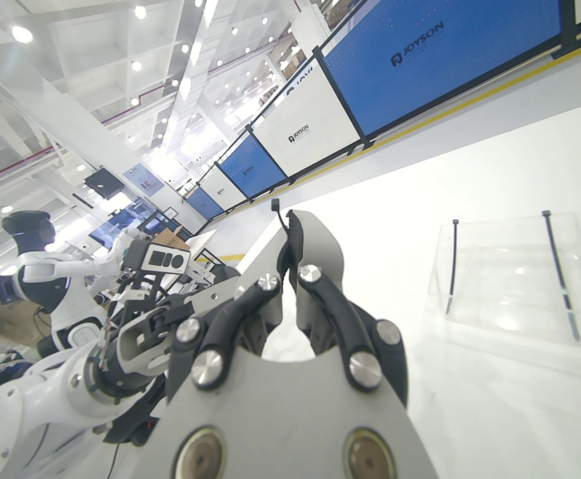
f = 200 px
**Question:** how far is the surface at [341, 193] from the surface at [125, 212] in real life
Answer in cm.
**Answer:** Somewhere around 451cm.

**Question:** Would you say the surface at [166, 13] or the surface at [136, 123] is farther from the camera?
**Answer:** That's the surface at [136, 123].

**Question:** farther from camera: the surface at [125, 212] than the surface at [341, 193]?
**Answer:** Yes

